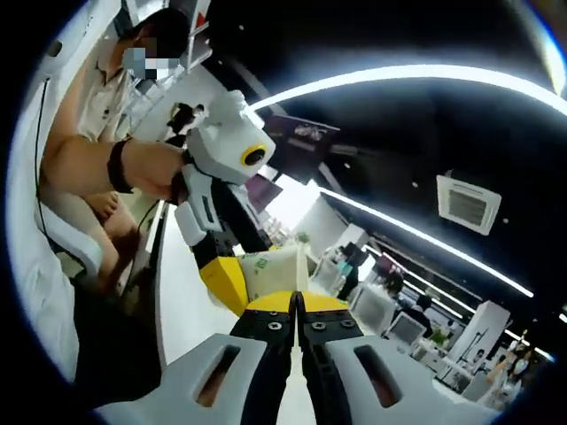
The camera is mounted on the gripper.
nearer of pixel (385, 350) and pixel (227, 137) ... pixel (385, 350)
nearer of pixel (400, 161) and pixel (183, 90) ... pixel (400, 161)
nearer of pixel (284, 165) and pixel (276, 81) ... pixel (284, 165)
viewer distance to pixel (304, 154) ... 99.8 cm
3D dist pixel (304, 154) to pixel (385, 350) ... 101.1 cm
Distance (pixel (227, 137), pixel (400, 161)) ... 309.3 cm
